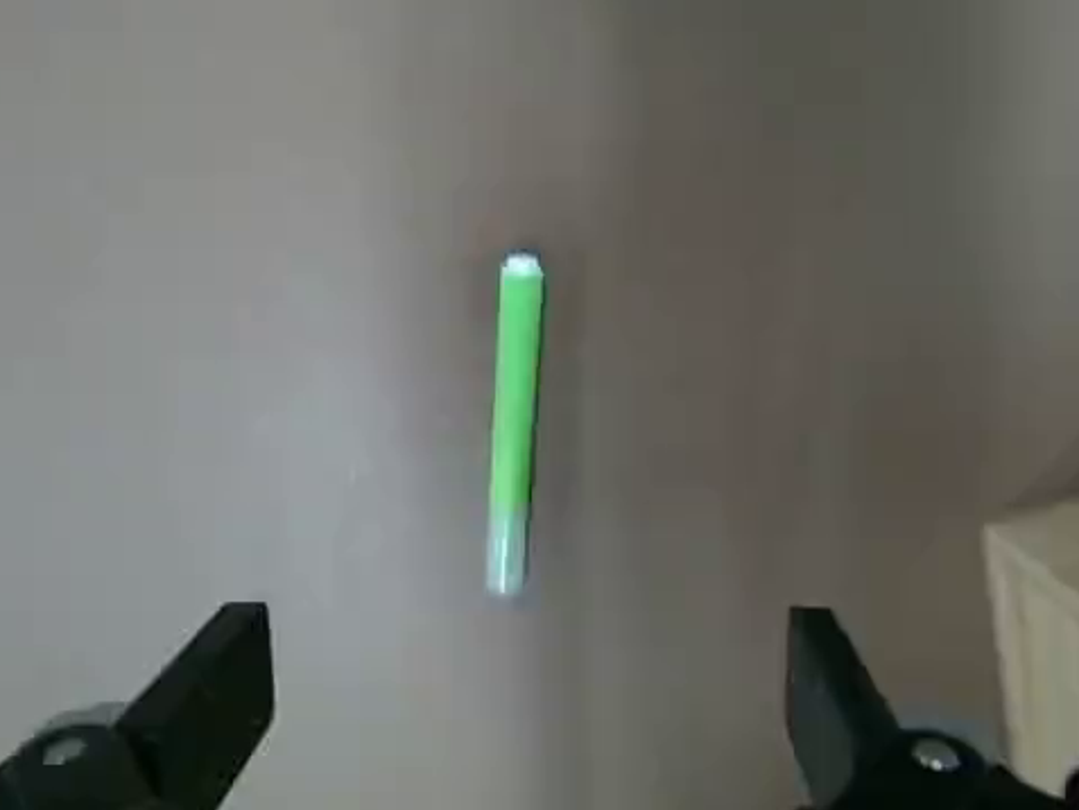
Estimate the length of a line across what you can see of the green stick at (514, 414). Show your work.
True size ≈ 13.8 cm
Opposite edges: (504, 596), (524, 253)
Apparent size = √((524 - 504)² + (596 - 253)²) = 344 px
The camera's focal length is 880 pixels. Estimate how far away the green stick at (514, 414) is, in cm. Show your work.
Depth = focal length × true size / apparent size = 880 × 13.8 / 344 = 35.3 cm
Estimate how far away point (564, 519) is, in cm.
34.9
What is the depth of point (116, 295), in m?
0.325
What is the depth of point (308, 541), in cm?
34.4
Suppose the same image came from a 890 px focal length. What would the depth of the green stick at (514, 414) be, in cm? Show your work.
Depth = focal length × true size / apparent size = 890 × 13.8 / 344 = 35.7 cm
